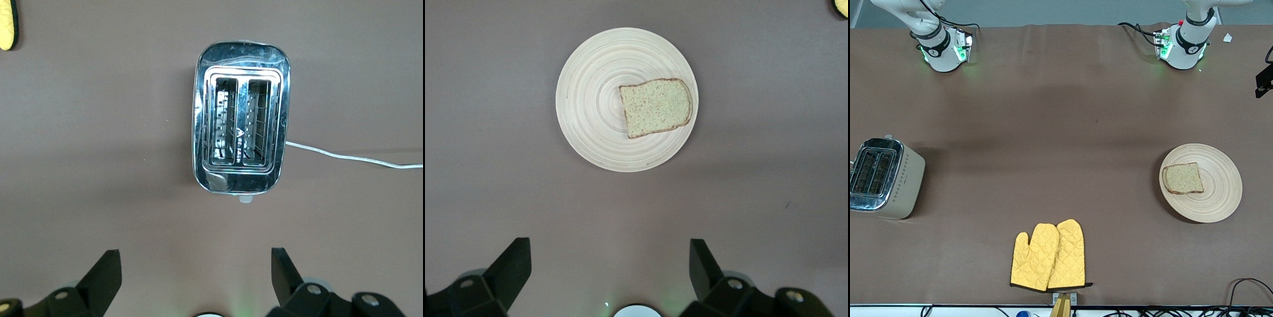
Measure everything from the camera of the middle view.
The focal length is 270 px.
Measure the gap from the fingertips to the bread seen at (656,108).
Estimated at 44.3 cm.
